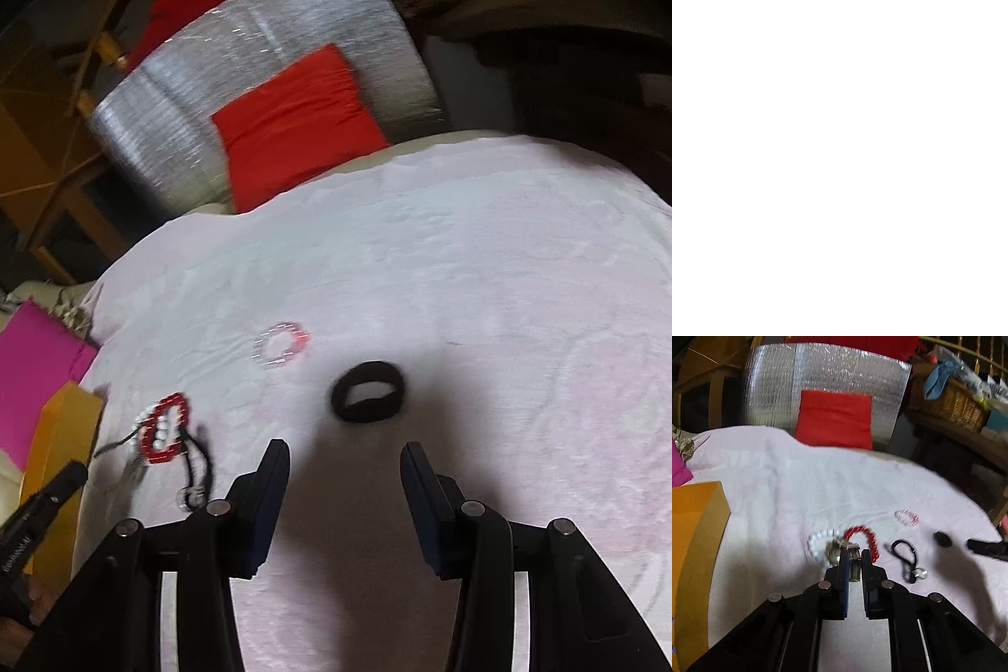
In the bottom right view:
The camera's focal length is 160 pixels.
Q1. Could you check which is nearer to the camera, the pale pink cloth at [801, 491] or the wicker basket at [953, 401]?
A1. pale pink cloth

Q2. Could you check which is nearer to the camera, pixel [892, 460] or the red cushion at [835, 418]?
A2. pixel [892, 460]

Q3. Could you check which is nearer to the camera, pixel [807, 503] or pixel [754, 548]?
A3. pixel [754, 548]

Q4. Could you check which is nearer to the camera, pixel [741, 506] or pixel [742, 533]?
A4. pixel [742, 533]

Q5. Could you check which is nearer to the camera, pixel [866, 541] or pixel [779, 490]?
A5. pixel [866, 541]

Q6. What's the length of the vector from pixel [754, 548] to the pale pink cloth at [801, 491] (cm)? No need to be exact.
A6. 15

